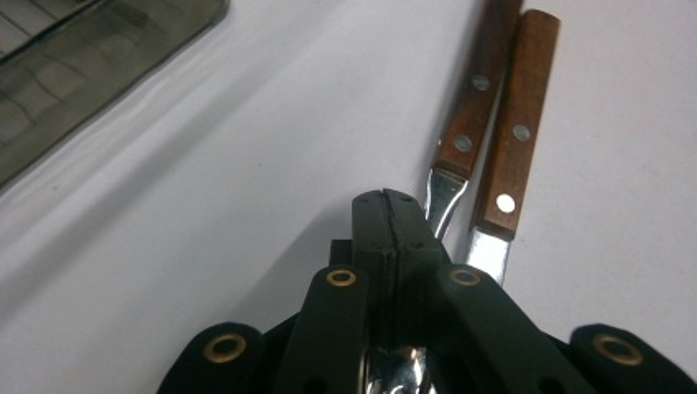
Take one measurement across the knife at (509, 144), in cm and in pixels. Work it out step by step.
Actual size ≈ 1.4 cm
Edge pixels: (492, 140), (534, 150)
Size in pixels = √((534 - 492)² + (150 - 140)²) = 43 px
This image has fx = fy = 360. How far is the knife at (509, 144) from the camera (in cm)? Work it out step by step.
Depth = focal length · actual size / size in pixels = 360 · 1.4 / 43 = 11.7 cm
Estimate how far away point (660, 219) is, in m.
0.125
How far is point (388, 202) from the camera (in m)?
0.094
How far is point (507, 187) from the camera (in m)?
0.114
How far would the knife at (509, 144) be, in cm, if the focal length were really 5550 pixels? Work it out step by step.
Depth = focal length · actual size / size in pixels = 5550 · 1.4 / 43 = 180.7 cm
